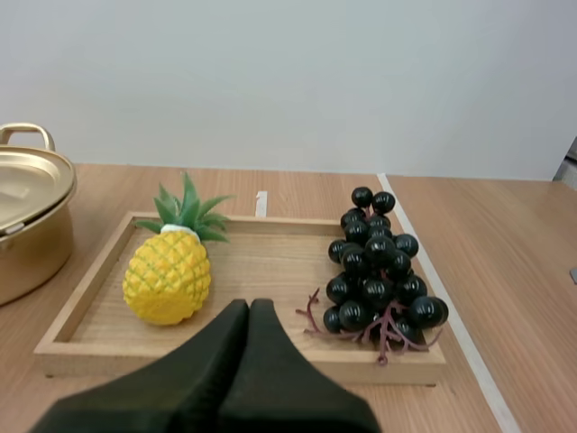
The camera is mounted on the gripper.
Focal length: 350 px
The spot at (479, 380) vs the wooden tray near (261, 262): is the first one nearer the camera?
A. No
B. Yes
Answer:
B. Yes
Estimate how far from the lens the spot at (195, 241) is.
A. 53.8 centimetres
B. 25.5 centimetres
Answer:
B. 25.5 centimetres
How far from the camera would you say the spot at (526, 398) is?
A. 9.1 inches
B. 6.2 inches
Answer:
A. 9.1 inches
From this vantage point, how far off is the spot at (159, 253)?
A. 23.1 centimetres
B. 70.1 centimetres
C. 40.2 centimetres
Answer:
A. 23.1 centimetres
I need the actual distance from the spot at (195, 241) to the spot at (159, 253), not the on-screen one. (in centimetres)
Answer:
3.0 centimetres
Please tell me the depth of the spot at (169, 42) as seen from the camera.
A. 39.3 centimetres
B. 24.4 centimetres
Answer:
A. 39.3 centimetres
